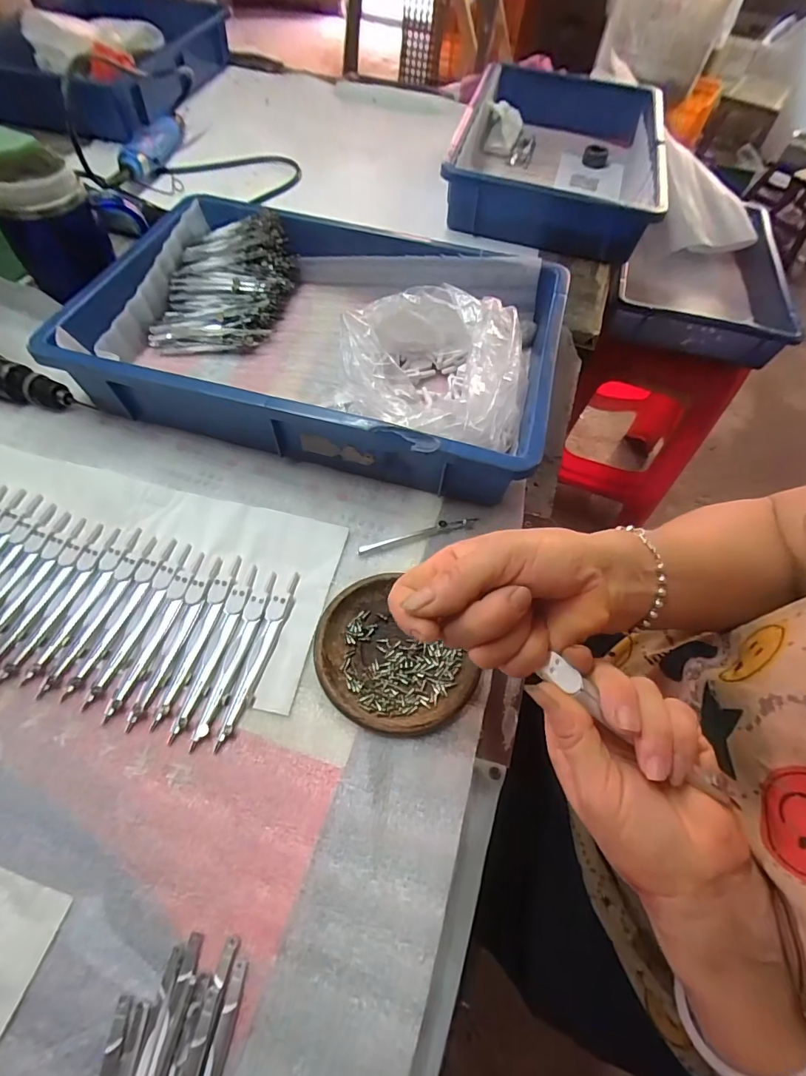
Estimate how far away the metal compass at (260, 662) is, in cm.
32.9
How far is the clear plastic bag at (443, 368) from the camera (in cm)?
41.8
